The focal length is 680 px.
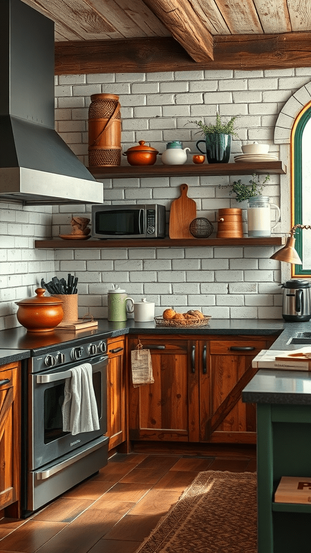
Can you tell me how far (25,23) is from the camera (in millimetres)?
4109

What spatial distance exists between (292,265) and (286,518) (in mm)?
2880

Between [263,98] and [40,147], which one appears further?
[263,98]

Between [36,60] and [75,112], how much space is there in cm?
114

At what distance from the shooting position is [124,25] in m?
4.82

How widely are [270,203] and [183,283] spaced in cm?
90

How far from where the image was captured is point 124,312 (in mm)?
5062

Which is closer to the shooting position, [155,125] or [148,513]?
[148,513]

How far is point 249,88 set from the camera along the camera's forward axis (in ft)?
16.8

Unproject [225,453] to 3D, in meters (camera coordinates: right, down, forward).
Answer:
(0.49, 1.23, 4.72)

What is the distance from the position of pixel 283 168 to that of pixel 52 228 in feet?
6.24

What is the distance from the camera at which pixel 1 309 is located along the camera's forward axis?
462cm

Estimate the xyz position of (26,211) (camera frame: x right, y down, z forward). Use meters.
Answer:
(-0.96, -0.49, 5.06)

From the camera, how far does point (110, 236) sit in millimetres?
5059

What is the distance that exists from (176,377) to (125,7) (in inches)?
97.4

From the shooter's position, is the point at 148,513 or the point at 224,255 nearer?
the point at 148,513

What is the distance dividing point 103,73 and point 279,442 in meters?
3.73

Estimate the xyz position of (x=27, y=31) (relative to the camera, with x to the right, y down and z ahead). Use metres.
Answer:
(-0.78, -1.50, 4.14)

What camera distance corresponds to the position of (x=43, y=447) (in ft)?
11.8

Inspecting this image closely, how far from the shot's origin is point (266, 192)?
5094mm

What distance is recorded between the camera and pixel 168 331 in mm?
4637
